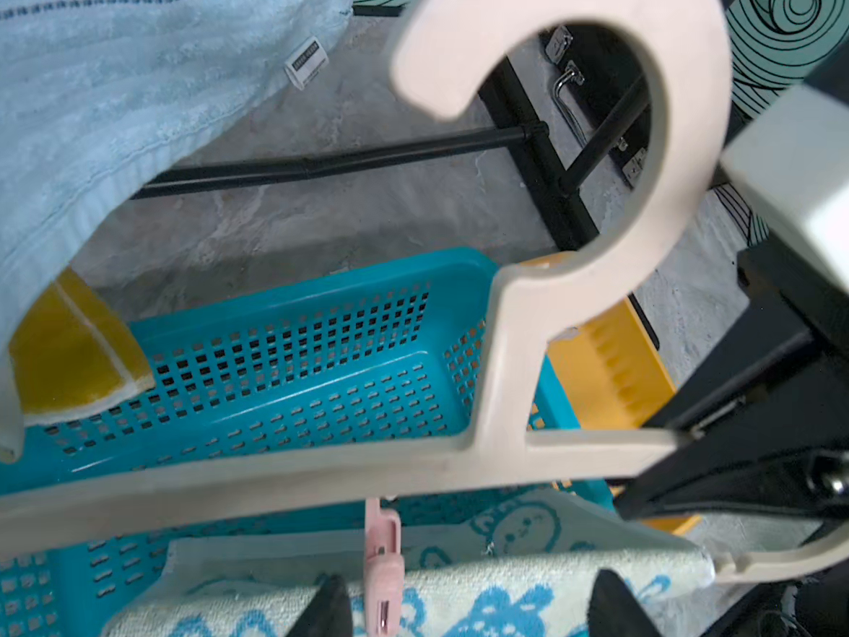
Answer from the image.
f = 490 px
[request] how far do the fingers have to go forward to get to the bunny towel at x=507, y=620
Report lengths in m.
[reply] 0.065 m
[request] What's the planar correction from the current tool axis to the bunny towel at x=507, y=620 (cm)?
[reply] 1.5 cm to the right, 11.1 cm down
